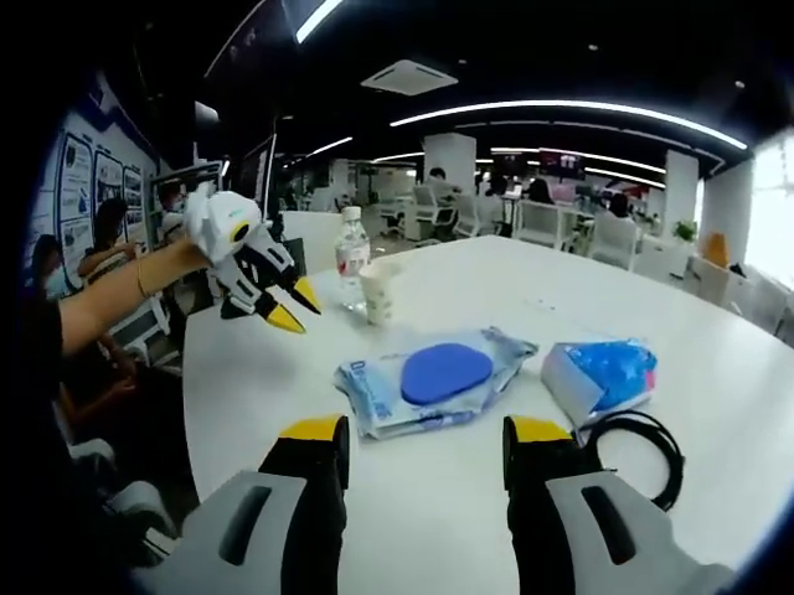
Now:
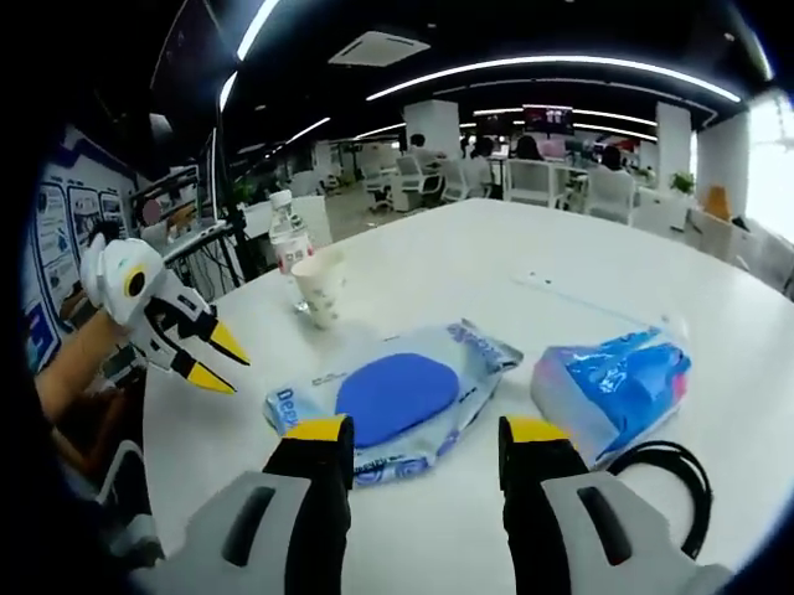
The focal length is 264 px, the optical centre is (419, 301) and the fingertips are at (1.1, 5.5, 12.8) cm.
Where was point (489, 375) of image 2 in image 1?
[515, 359]
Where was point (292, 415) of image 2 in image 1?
[363, 381]
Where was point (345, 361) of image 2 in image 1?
[402, 347]
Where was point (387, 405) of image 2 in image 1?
[442, 376]
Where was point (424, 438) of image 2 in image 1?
[470, 399]
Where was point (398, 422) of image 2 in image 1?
[450, 387]
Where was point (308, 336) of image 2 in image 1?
[359, 330]
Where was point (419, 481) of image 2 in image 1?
[468, 427]
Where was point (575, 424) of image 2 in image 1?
[574, 392]
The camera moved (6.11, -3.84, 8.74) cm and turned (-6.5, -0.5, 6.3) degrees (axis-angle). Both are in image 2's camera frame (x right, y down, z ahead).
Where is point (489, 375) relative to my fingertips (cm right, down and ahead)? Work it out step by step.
Same point in image 1: (515, 359)
Lens distortion: small
Corrected for the turn = (515, 359) rotated by (6.5, 0.5, -6.3) degrees = (520, 318)
Parallax in y = 318 - 375 = -57 px
Pixels from centre = 318 - 301 = 17 px
Depth = (focal length · move down - pixels from centre · move ahead) / parallax = (264 · (-3.84) - 17 · 8.74) / (-57) = (-1013.76 - 148.58) / (-57) = -1162.34 / (-57) = 20.4 cm
Right of the camera ≈ 5.7 cm
Down from the camera ≈ 6.0 cm
From the fingertips = (right, down, depth) - fingertips = (5.7, 6.0, 20.4) - (1.1, 5.5, 12.8) = (4.6, 0.5, 7.6) cm
Between the fingers? no
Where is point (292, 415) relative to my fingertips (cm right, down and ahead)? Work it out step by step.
Same point in image 1: (363, 381)
Lens distortion: too large to triangulate
Depth ≈ 19.2 cm
Right of the camera ≈ -10.9 cm
Down from the camera ≈ 9.8 cm
From the fingertips = (right, down, depth) - fingertips = (-10.9, 9.8, 19.2) - (1.1, 5.5, 12.8) = (-12.0, 4.3, 6.4) cm
Between the fingers? no
